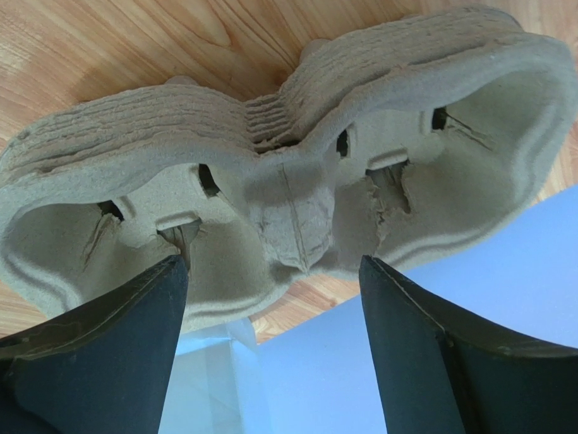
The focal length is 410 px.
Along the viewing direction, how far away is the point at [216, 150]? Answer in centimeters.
12.1 centimeters.

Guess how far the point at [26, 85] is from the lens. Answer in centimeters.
16.5 centimeters.

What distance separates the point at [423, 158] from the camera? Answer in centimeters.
19.7 centimeters.

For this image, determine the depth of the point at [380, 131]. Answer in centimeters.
17.4 centimeters.

